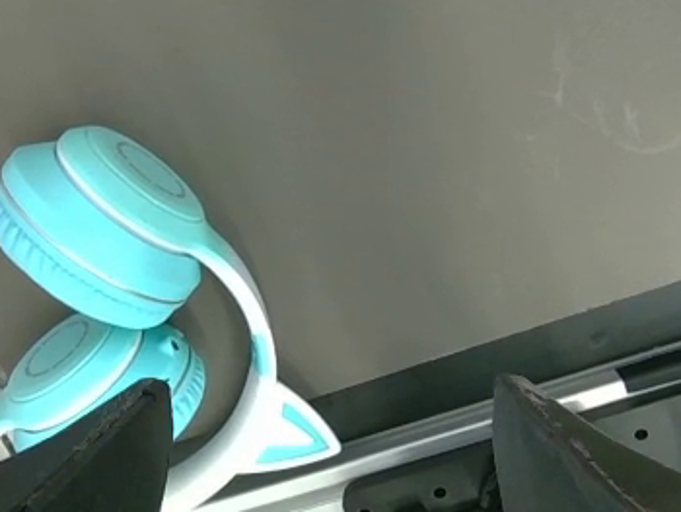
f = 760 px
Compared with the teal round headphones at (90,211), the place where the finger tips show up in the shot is lower.
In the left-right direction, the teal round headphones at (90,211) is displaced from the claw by 8.7 cm left.
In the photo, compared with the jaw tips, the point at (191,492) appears lower.
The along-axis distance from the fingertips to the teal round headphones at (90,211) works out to 12.0 cm.
